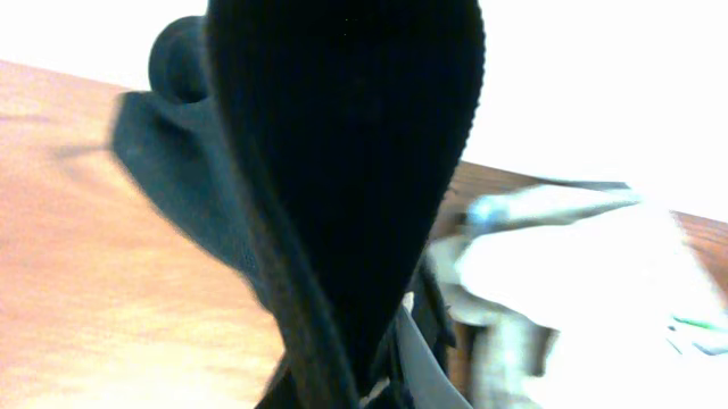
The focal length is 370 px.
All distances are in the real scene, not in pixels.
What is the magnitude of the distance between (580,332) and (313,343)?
297 millimetres

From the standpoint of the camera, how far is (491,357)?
0.311m

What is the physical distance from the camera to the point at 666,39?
0.933ft

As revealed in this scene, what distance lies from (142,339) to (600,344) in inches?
15.32

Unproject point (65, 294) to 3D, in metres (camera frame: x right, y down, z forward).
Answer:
(-0.265, 0.083, 0.328)

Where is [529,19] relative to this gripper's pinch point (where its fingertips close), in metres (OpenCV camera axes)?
(0.130, -0.176, 0.187)

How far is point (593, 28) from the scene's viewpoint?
0.926 feet

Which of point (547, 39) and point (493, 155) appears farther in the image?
point (493, 155)

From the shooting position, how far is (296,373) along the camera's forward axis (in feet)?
0.204

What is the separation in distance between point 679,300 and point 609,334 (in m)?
0.097

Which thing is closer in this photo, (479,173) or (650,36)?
(650,36)

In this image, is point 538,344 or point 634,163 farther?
point 634,163

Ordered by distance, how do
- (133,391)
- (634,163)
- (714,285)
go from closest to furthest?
(133,391) < (634,163) < (714,285)

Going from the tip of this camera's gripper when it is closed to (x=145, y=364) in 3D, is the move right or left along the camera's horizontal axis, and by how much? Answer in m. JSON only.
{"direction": "left", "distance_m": 0.189}

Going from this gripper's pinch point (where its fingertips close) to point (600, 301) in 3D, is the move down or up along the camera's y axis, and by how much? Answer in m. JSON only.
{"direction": "down", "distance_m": 0.048}

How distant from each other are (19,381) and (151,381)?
0.323ft

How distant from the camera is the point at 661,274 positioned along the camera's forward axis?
0.336 metres

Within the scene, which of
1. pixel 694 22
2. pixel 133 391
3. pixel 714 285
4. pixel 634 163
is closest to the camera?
pixel 694 22

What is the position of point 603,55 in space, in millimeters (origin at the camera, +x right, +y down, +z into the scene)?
(201, -123, 303)

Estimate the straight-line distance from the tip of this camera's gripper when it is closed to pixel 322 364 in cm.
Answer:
3.0

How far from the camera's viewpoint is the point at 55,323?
319 millimetres

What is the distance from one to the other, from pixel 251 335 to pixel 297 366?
31.4 cm

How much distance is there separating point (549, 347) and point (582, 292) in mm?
54

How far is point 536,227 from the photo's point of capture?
0.347m

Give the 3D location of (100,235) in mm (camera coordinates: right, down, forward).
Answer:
(-251, 32, 353)

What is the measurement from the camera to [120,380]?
0.313m

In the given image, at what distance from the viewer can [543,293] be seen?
0.990 feet
